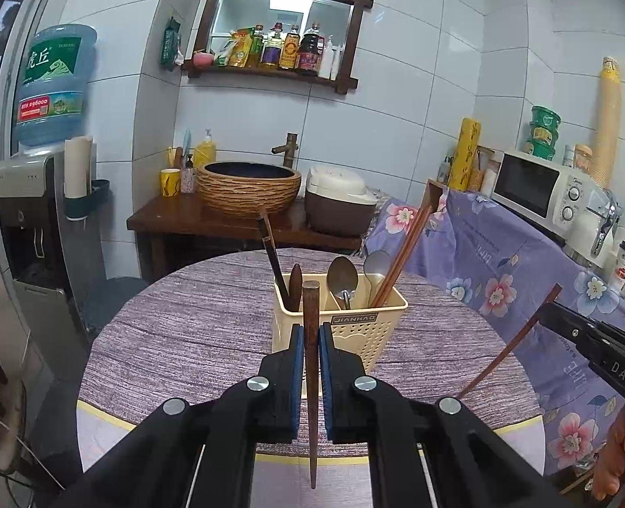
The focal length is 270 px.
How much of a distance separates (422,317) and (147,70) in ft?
3.540

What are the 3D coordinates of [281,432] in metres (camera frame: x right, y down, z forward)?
(-0.009, 0.048, 0.062)

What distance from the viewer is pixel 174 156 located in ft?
3.377

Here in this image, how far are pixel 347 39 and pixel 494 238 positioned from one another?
3.418 feet

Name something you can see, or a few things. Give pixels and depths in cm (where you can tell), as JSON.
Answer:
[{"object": "dark wooden sideboard", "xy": [164, 221], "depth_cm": 76.3}, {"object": "microwave", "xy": [546, 188]}, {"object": "woven basin", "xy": [248, 183], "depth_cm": 78.7}, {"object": "rice cooker", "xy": [339, 198], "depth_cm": 79.1}, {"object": "brown wooden chopstick", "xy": [311, 385]}, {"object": "cream perforated utensil holder", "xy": [355, 332], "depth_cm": 28.2}]

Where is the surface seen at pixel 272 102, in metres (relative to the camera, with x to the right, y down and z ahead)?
(-0.176, -0.668, 1.056)

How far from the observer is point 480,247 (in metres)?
0.918

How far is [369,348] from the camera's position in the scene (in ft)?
1.000

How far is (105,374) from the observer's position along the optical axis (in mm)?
267

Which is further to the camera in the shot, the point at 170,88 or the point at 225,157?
the point at 225,157

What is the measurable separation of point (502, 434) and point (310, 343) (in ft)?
1.308

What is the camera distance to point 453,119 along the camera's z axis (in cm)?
117.9

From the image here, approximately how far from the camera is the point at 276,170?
1077 mm

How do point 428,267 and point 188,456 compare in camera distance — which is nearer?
point 188,456

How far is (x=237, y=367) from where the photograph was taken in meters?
0.348

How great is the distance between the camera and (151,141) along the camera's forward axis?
2.713 ft

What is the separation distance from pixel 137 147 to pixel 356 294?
0.857 m

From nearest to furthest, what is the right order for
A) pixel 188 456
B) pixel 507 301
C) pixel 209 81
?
pixel 188 456, pixel 507 301, pixel 209 81
